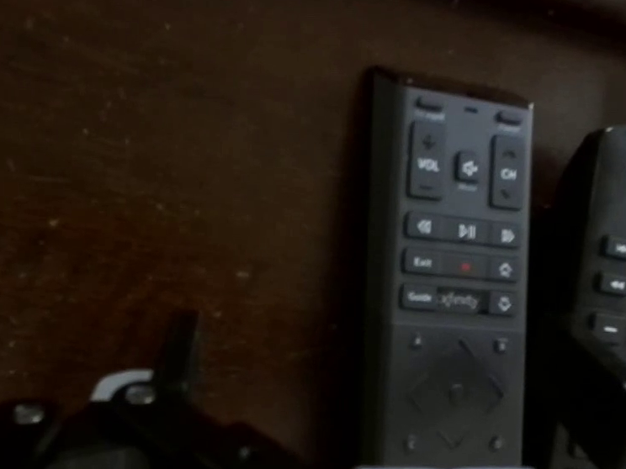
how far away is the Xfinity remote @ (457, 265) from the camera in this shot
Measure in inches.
around 6.4in

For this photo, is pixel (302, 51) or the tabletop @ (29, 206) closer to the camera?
the tabletop @ (29, 206)

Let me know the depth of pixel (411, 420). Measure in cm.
around 15.5cm

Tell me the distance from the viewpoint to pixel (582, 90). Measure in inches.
around 8.1in

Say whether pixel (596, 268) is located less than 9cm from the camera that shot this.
no

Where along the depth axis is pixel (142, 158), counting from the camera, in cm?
around 15.4cm

